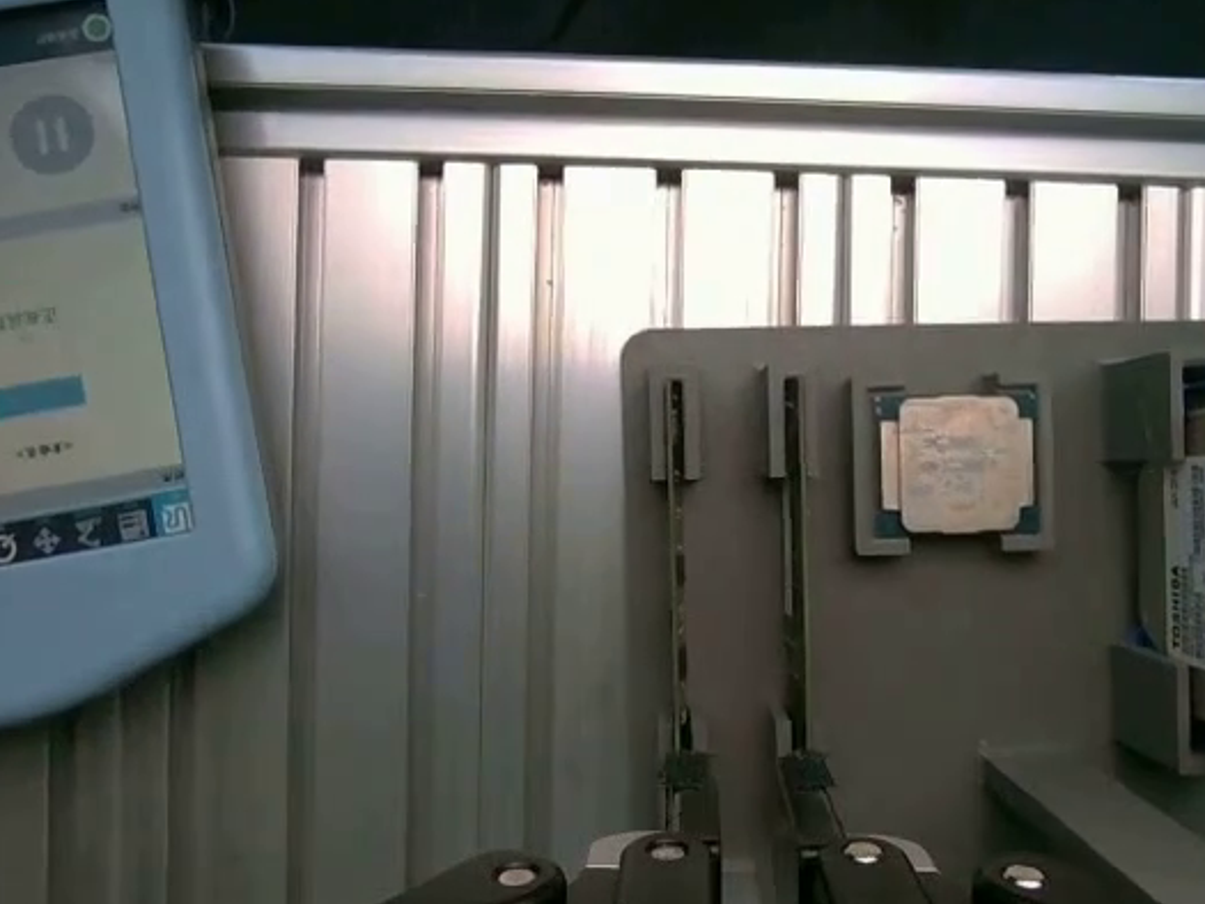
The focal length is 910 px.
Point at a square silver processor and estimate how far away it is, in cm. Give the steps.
Pixel: (967, 446)
Endpoints: (884, 465), (1034, 465)
Apparent span = 1034 - 884 = 150 px
True span: about 4.8 cm
Depth = focal length * true span / apparent span = 910 * 4.8 / 150 = 29.1 cm
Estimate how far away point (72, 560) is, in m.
0.263
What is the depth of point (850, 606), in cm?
29.7
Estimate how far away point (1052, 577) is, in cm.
30.0
